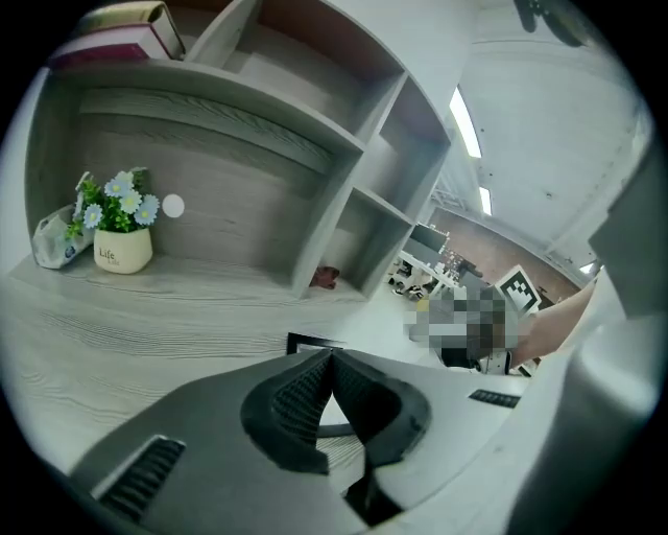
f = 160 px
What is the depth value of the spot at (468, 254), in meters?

It's 4.196 m away.

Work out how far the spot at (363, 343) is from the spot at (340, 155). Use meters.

Somewhere around 0.416 m.

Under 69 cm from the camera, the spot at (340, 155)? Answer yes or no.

yes

